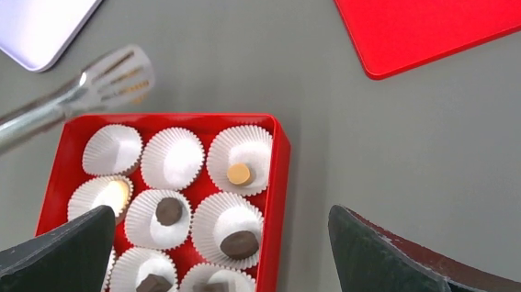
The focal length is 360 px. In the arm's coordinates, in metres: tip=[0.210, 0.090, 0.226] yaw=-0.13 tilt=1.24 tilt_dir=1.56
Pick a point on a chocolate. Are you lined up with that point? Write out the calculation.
Chocolate: at (241, 245)
Where the gripper would land if it went straight down: (298, 257)
Gap right in the picture ≈ -0.051 m
Gap up in the picture ≈ 0.011 m
Picture right, in the arm's axes = (cos(yaw), sin(yaw)) = (cos(-0.13), sin(-0.13)) = (0.992, -0.130)
Picture up, in the arm's axes = (-sin(yaw), cos(yaw)) = (0.130, 0.992)
Move = gap right × picture right + gap up × picture up = -0.051 × (0.992, -0.130) + 0.011 × (0.130, 0.992) = (-0.049, 0.018) m
Goal = tip + move = (0.210, 0.090) + (-0.049, 0.018) = (0.161, 0.108) m
Length of the move = √((-0.049)² + 0.018²) = 0.052 m
Lined up (within 0.02 m)? 0.052 ≥ 0.02, so no
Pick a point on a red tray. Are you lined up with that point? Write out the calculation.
Red tray: at (67, 174)
Where the gripper would land if it went straight down: (298, 257)
Gap right in the picture ≈ -0.250 m
Gap up in the picture ≈ 0.095 m
Picture right, in the arm's axes = (cos(yaw), sin(yaw)) = (cos(-0.13), sin(-0.13)) = (0.992, -0.130)
Picture up, in the arm's axes = (-sin(yaw), cos(yaw)) = (0.130, 0.992)
Move = gap right × picture right + gap up × picture up = -0.250 × (0.992, -0.130) + 0.095 × (0.130, 0.992) = (-0.236, 0.127) m
Goal = tip + move = (0.210, 0.090) + (-0.236, 0.127) = (-0.026, 0.217) m
Length of the move = √((-0.236)² + 0.127²) = 0.268 m
Lined up (within 0.02 m)? 0.268 ≥ 0.02, so no
